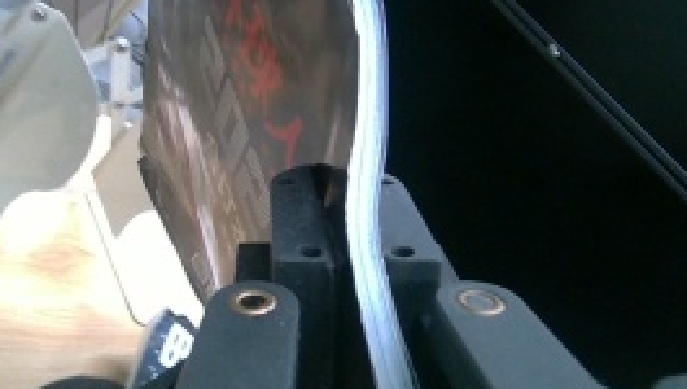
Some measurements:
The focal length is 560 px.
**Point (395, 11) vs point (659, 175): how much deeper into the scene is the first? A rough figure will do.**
0.4 m

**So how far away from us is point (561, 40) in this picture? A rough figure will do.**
1.3 m

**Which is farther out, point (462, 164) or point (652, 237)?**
Point (462, 164)

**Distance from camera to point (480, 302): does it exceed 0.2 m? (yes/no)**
No

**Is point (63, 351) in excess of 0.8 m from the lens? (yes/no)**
No

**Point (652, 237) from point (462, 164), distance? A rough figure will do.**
0.4 m

